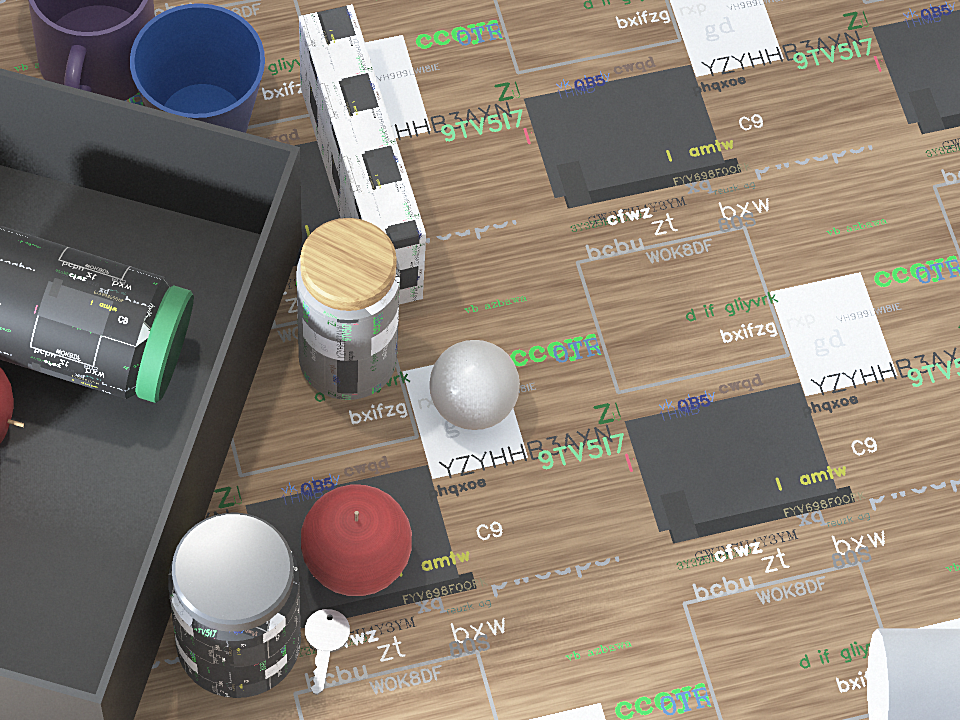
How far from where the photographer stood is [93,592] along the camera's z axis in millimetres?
1880

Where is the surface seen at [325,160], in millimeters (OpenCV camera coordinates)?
(-102, -131, 2014)

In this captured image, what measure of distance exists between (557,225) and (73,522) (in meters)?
0.37

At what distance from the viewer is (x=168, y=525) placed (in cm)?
178.8

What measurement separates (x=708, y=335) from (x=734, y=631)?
0.673ft

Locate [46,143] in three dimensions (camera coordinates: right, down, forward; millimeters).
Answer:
(-278, -139, 1969)

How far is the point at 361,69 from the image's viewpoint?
1.96 metres

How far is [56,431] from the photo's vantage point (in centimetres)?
192.8

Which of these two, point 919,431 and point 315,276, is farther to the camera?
point 919,431

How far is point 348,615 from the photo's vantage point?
188.3 centimetres

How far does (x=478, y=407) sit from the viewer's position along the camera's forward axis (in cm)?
190.1

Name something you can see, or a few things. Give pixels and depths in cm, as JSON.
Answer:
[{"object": "jar", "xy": [348, 308], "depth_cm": 183.7}, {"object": "box", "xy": [359, 138], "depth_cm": 193.4}]

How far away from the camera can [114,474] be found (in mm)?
1916

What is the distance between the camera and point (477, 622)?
188.5 cm

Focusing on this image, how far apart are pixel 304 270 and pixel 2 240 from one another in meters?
0.19

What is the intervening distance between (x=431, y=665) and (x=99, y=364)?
0.897ft

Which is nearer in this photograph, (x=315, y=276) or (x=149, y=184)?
(x=315, y=276)
